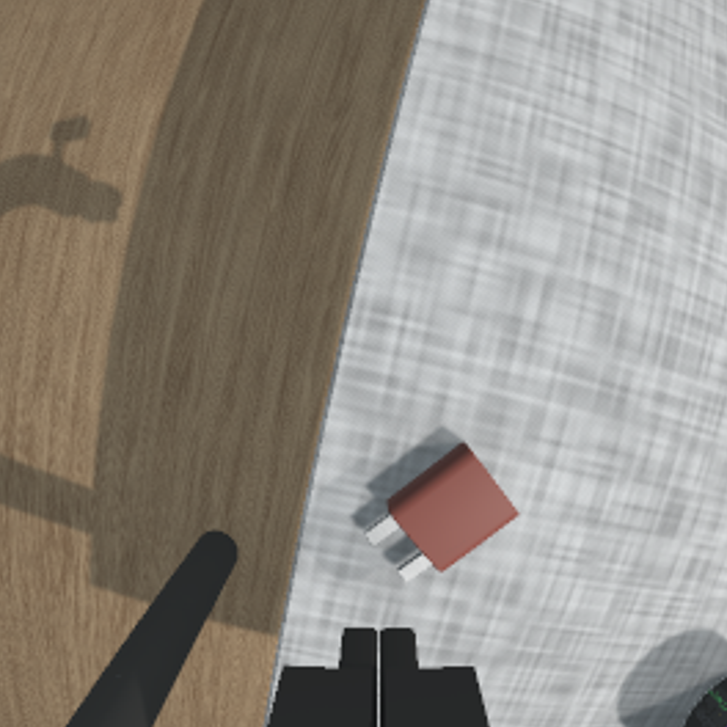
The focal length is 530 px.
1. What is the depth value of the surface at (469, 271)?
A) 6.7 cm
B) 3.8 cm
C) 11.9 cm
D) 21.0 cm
D
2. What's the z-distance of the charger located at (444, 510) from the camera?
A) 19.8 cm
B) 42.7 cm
A
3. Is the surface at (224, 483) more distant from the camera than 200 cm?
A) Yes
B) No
B
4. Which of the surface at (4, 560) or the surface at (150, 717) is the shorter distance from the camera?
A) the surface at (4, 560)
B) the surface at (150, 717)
B
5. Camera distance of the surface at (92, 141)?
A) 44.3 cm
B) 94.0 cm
B
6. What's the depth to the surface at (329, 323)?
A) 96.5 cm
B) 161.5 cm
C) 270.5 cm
A
